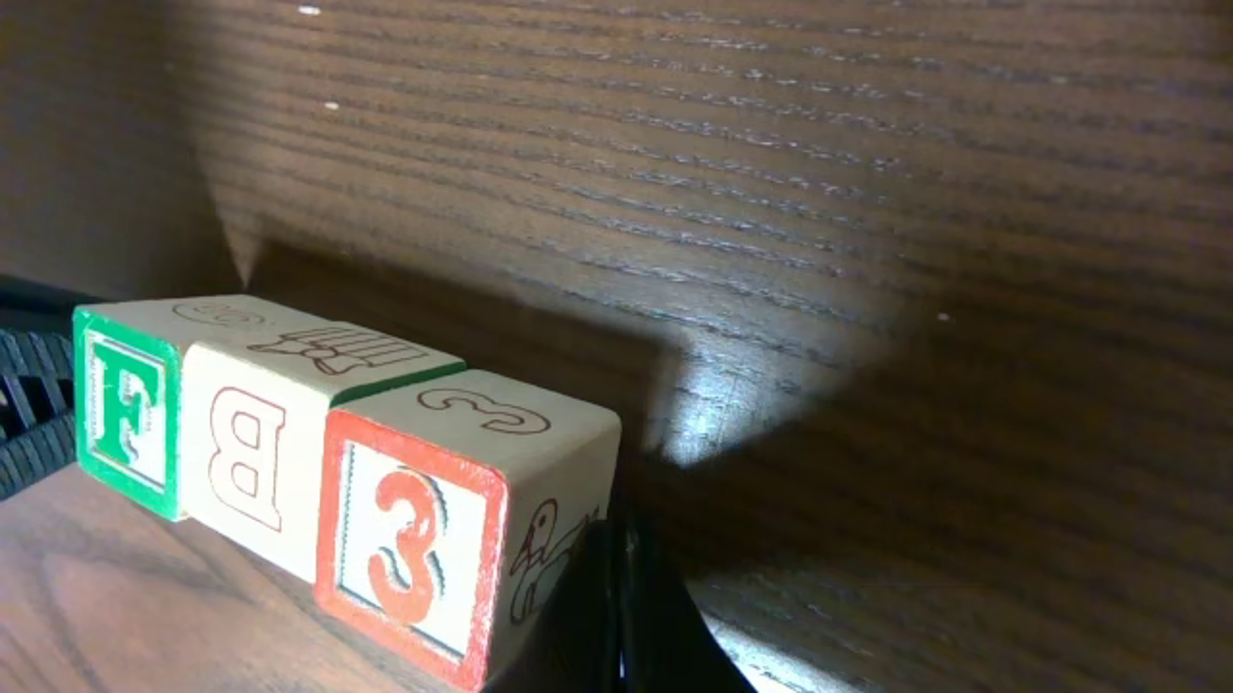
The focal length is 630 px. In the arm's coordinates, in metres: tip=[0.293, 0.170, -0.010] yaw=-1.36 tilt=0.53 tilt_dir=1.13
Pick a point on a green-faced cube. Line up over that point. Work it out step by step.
Green-faced cube: pixel (135, 337)
Going straight down, the gripper lands at: (609, 573)
Gap right in the image ≈ -0.068 m
Gap up in the image ≈ 0.035 m
Image right, in the arm's axes = (cos(yaw), sin(yaw)) = (cos(-1.36), sin(-1.36)) = (0.209, -0.978)
Image up, in the arm's axes = (-sin(yaw), cos(yaw)) = (0.978, 0.209)
Move = gap right · image right + gap up · image up = -0.068 · (0.209, -0.978) + 0.035 · (0.978, 0.209) = (0.020, 0.074) m
New position = tip + move = (0.293, 0.170) + (0.020, 0.074) = (0.313, 0.244) m
Length of the move = √(0.020² + 0.074²) = 0.077 m
Lined up before moving (within 0.02 m)? 0.077 ≥ 0.02, so no
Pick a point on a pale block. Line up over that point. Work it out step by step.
Pale block: pixel (469, 455)
Going straight down, the gripper lands at: (609, 573)
Gap right in the image ≈ -0.006 m
Gap up in the image ≈ 0.025 m
Image right, in the arm's axes = (cos(yaw), sin(yaw)) = (cos(-1.36), sin(-1.36)) = (0.209, -0.978)
Image up, in the arm's axes = (-sin(yaw), cos(yaw)) = (0.978, 0.209)
Move = gap right · image right + gap up · image up = -0.006 · (0.209, -0.978) + 0.025 · (0.978, 0.209) = (0.023, 0.011) m
New position = tip + move = (0.293, 0.170) + (0.023, 0.011) = (0.316, 0.181) m
Length of the move = √(0.023² + 0.011²) = 0.025 m
Lined up before moving (within 0.02 m)? 0.025 ≥ 0.02, so no
